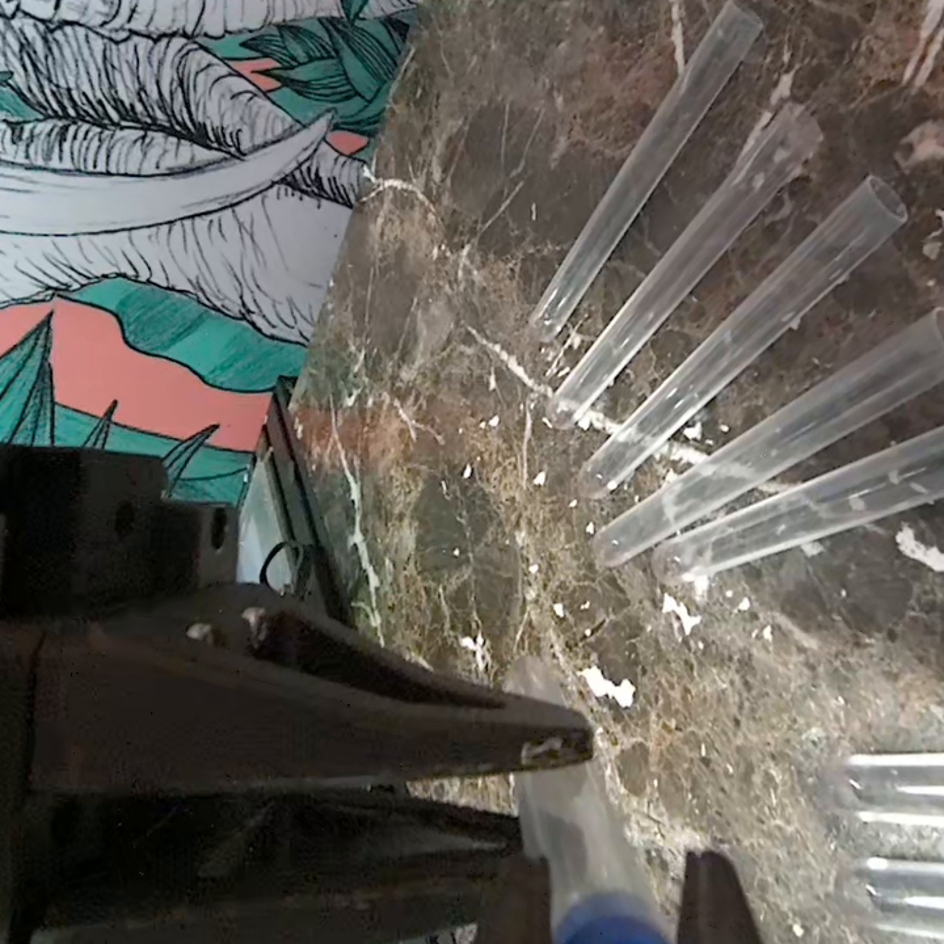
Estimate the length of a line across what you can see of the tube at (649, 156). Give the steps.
Physical size ≈ 15.2 cm
Opposite edges: (534, 327), (749, 10)
Apparent size = sqrt((749 - 534)^2 + (327 - 10)^2) = 383 px
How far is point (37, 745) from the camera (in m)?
0.12
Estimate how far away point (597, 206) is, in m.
0.38
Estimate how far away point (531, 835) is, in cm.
13.3
